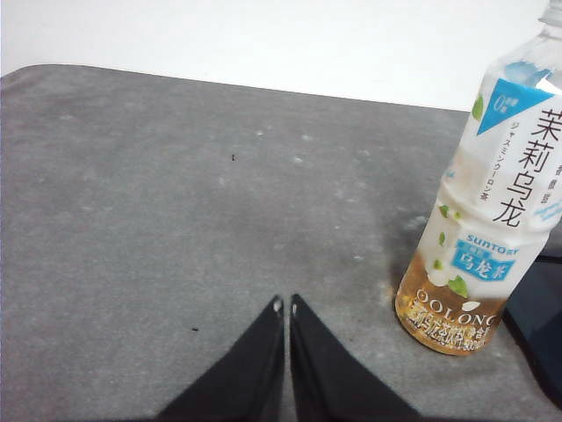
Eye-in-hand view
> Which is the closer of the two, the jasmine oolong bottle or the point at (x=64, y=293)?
jasmine oolong bottle
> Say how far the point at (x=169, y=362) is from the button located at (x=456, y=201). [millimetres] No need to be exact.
can't see any button
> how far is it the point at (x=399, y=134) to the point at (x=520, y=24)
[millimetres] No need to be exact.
286
